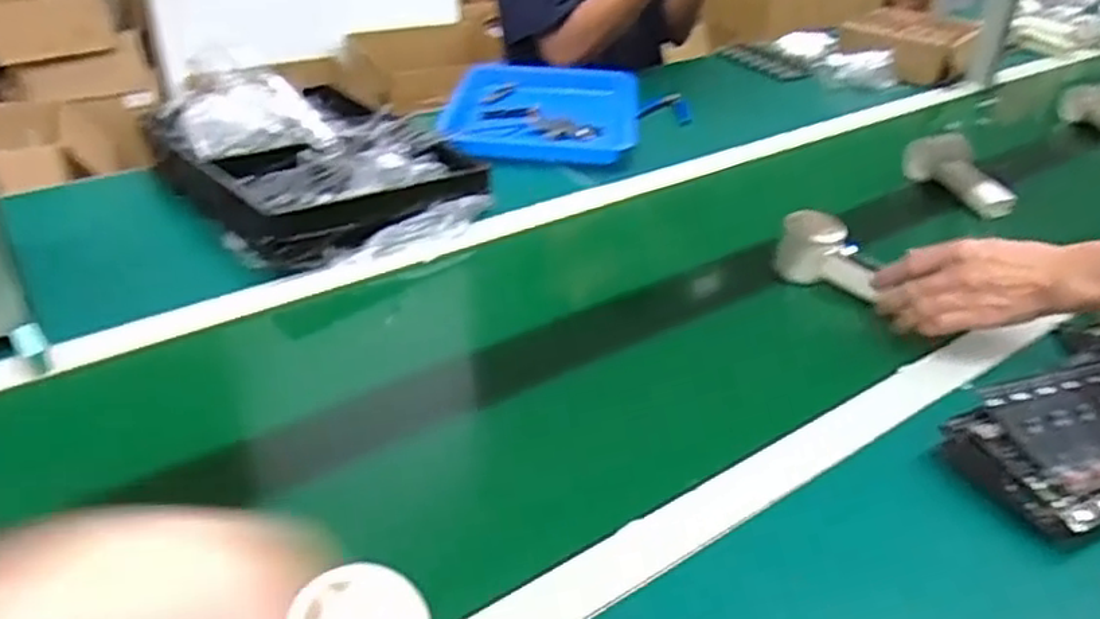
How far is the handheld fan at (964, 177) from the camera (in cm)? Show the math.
Opposite edges: (907, 144), (1017, 202)
Real span ≈ 15.7 cm
Span in pixels = √((1017 − 907)² + (202 − 144)²) = 124 px
Focal length ≈ 830 px
Distance from the camera = focal length × real span ÷ span in pixels = 830 × 15.7 ÷ 124 = 105.1 cm
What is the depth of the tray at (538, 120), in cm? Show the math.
Opposite edges: (442, 110), (639, 123)
Real span ≈ 29.1 cm
Span in pixels = √((639 − 442)² + (123 − 110)²) = 197 px
Distance from the camera = focal length × real span ÷ span in pixels = 830 × 29.1 ÷ 197 = 122.6 cm
